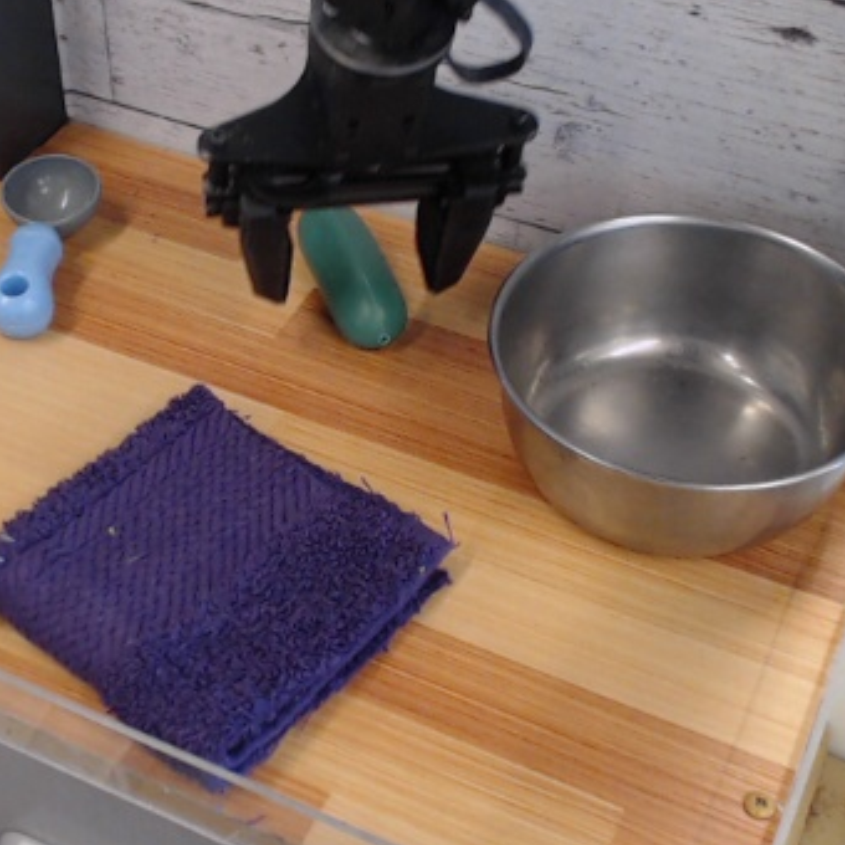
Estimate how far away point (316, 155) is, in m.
0.445
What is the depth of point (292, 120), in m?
0.452
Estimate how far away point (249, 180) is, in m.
0.454
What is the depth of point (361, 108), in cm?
42.7
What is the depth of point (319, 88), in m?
0.450
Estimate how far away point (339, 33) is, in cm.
40.9
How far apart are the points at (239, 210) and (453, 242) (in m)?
0.070
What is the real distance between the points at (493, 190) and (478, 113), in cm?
2.4
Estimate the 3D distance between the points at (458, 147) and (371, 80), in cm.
4.4
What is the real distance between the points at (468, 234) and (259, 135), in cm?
7.6
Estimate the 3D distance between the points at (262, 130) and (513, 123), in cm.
7.6
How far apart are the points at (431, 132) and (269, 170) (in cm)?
5.0
